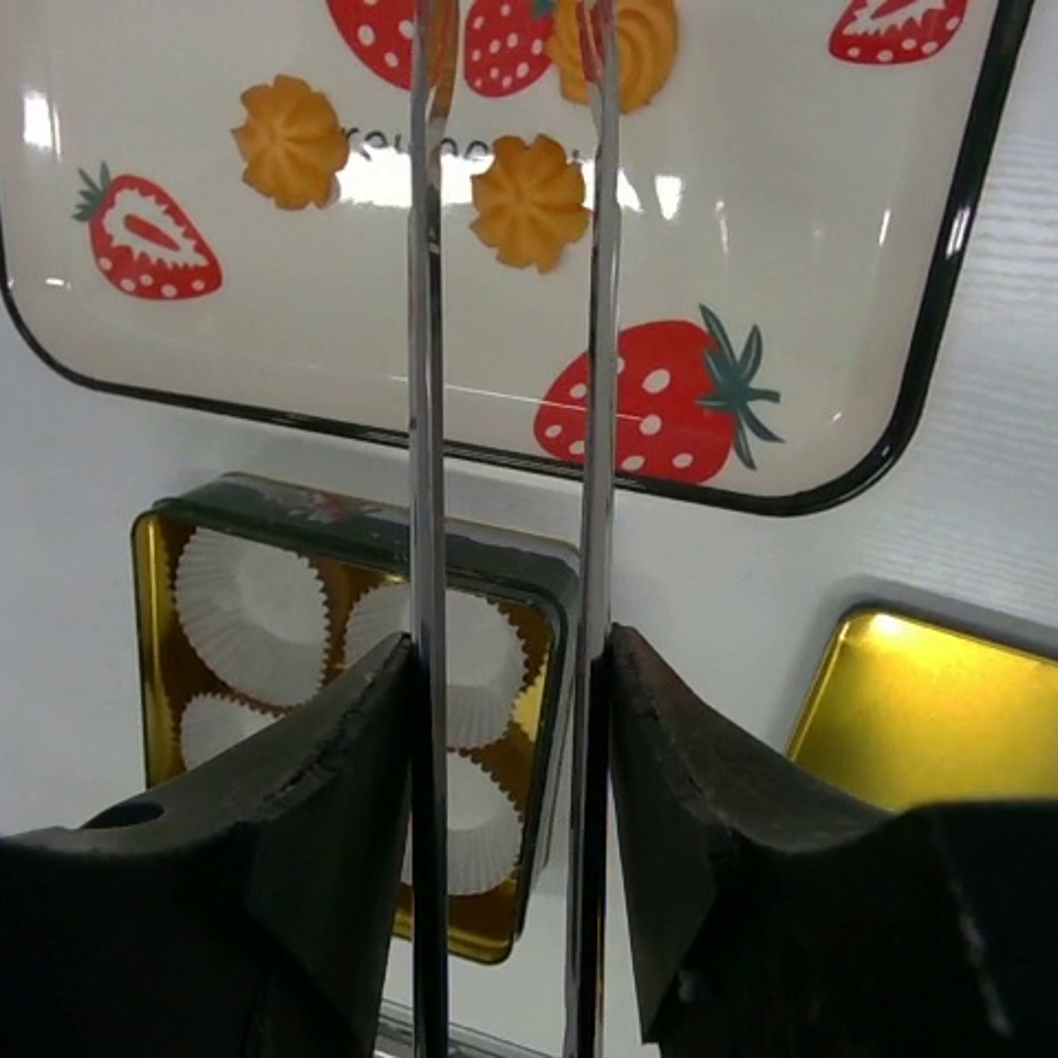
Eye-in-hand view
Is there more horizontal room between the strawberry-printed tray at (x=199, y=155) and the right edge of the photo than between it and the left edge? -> Yes.
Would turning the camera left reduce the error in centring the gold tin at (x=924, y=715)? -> No.
